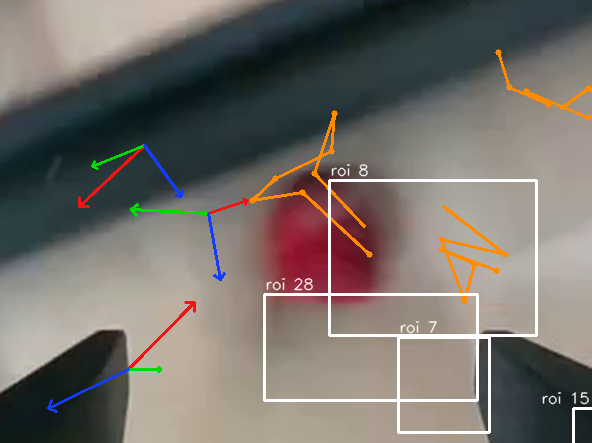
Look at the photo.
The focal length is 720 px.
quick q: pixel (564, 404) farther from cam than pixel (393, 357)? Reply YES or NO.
NO
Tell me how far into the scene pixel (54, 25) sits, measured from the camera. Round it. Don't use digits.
Twelve centimetres
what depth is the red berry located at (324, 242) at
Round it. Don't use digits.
Twelve centimetres
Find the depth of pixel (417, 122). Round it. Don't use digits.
Twelve centimetres
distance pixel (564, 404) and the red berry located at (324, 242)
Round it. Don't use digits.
Four centimetres
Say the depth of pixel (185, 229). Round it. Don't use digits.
Twelve centimetres
